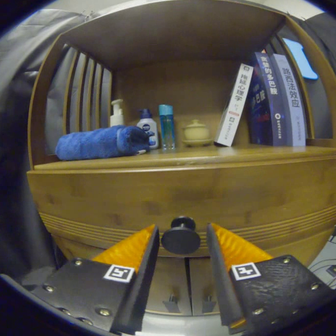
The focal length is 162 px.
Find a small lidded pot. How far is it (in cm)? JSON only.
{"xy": [196, 133], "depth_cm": 40.9}
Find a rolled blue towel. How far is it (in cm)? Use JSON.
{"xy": [100, 142], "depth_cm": 24.0}
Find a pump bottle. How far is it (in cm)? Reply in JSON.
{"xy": [117, 113], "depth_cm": 44.4}
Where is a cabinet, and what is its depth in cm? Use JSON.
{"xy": [180, 277], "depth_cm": 17.8}
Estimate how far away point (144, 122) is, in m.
0.448
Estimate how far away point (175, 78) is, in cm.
48.5
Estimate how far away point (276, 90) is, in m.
0.274
